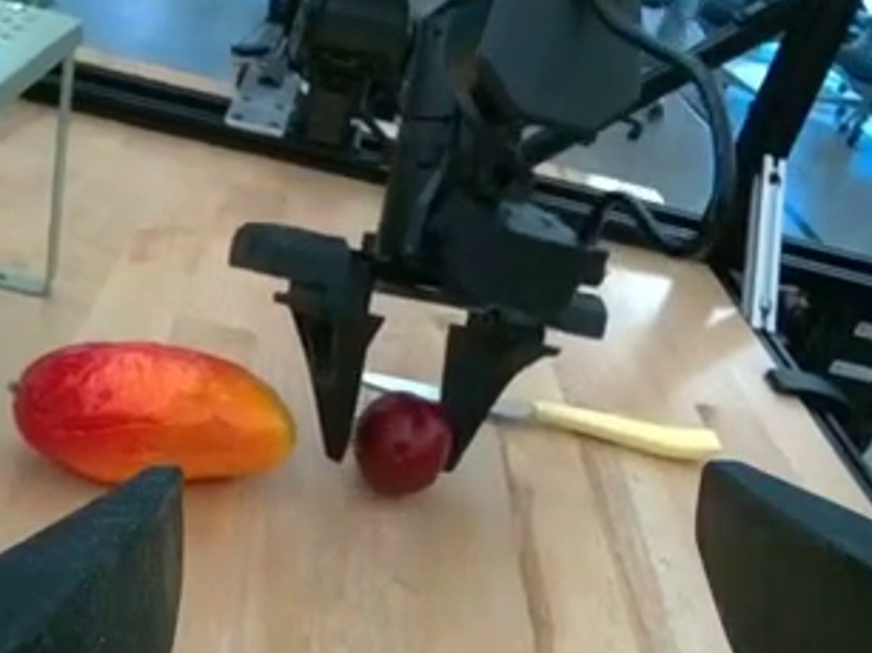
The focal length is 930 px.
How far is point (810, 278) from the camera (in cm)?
81.7
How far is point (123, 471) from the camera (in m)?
0.386
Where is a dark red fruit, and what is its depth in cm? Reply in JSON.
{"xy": [406, 434], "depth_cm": 41.9}
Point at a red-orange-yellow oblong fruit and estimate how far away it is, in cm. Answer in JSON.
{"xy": [126, 406], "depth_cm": 37.7}
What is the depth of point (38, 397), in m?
0.377
